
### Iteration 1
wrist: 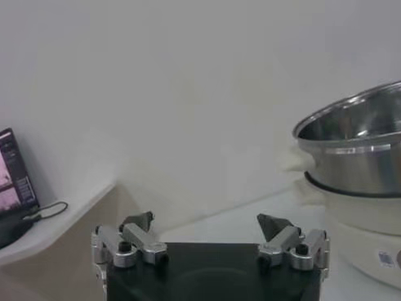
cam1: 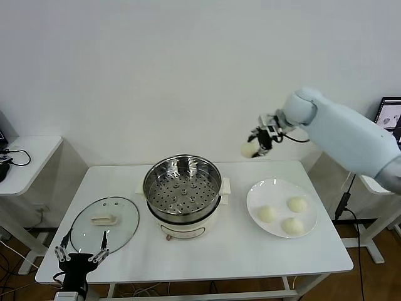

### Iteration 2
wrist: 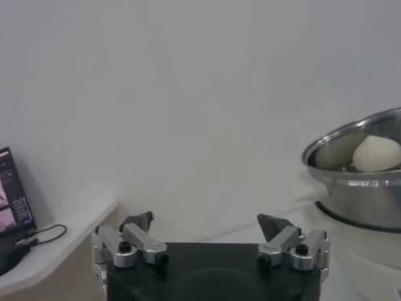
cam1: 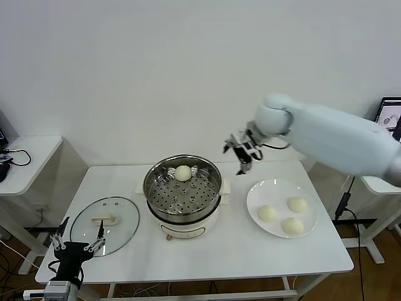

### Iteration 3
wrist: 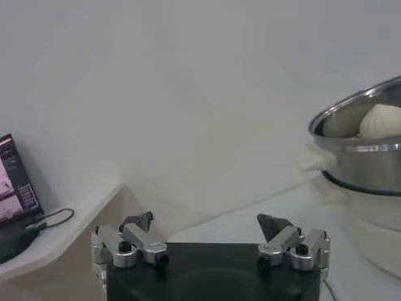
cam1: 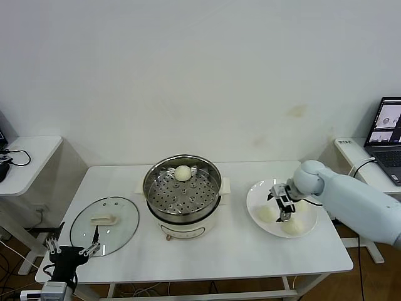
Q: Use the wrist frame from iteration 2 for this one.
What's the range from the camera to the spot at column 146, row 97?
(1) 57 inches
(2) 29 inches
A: 2
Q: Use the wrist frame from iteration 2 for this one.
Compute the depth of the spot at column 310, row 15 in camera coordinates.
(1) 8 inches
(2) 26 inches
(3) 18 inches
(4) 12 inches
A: 2
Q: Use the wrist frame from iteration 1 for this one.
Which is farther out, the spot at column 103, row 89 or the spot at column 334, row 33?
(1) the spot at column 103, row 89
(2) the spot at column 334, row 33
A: 1
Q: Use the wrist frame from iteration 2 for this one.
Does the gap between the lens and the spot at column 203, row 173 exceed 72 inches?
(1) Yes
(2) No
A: 2
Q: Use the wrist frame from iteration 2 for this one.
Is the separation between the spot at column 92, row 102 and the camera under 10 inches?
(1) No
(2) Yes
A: 1
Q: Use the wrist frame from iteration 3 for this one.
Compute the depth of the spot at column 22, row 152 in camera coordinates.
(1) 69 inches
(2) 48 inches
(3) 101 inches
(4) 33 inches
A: 4
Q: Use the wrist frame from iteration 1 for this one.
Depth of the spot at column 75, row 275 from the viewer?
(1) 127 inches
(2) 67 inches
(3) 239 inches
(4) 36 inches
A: 4
